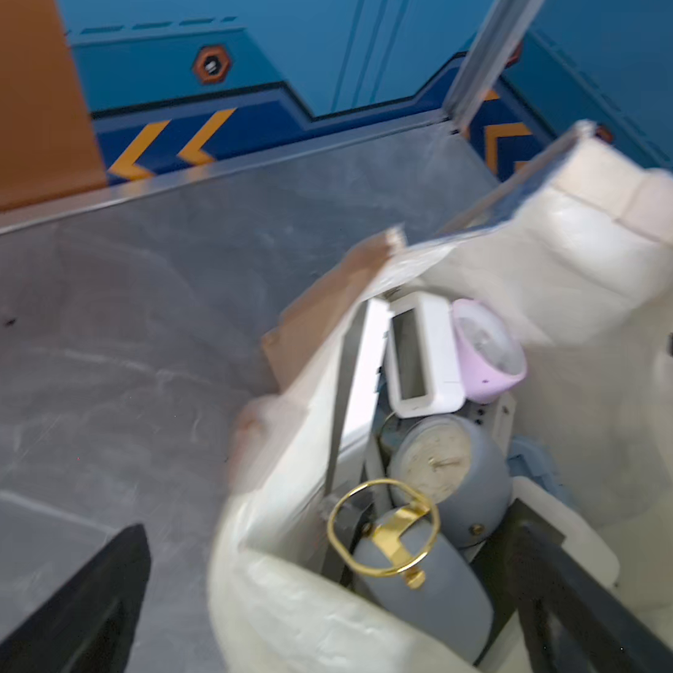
the clock at x=450, y=461 left/right of gripper: right
forward gap from the fingertips along the tool axis to the clock at x=450, y=461: 165 millimetres
